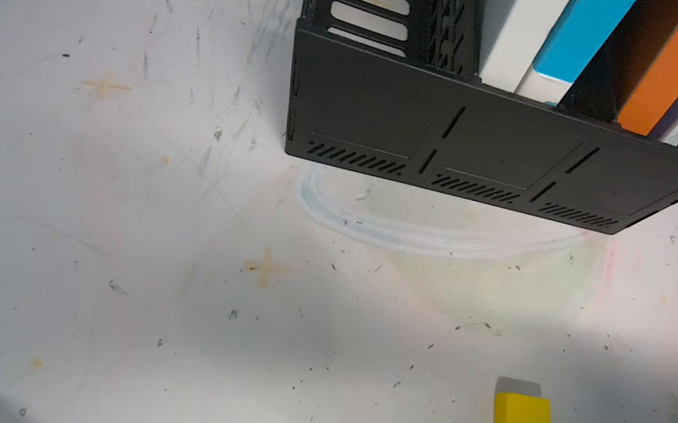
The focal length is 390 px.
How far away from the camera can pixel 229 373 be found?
0.207m

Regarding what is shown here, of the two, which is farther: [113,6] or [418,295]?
[113,6]

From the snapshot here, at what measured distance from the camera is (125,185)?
0.778ft

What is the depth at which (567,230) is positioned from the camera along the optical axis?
274 mm

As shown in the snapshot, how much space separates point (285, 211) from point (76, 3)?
0.563 ft

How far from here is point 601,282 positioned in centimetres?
26.3

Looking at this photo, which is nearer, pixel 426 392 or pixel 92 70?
pixel 426 392

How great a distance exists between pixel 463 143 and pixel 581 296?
0.141 m

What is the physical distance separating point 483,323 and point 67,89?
0.276m

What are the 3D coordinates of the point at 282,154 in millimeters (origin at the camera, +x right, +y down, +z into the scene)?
(-33, -32, 259)

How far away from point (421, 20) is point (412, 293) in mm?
199

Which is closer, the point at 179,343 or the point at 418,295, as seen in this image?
the point at 179,343

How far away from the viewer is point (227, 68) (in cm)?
27.6

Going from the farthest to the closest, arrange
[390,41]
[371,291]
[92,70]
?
[390,41] → [92,70] → [371,291]

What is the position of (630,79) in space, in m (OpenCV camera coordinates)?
(0.155, -0.065, 0.199)

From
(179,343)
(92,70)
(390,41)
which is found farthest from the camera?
(390,41)

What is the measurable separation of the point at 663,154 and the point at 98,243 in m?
0.307

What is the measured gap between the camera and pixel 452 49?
0.771 feet

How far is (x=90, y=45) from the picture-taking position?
26.7 centimetres

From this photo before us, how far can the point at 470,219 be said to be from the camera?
0.865 ft

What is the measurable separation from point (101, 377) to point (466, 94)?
21.8 cm

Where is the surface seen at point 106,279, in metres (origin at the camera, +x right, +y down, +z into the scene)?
(-0.117, 0.034, 0.217)

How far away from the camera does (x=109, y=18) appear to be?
276 mm
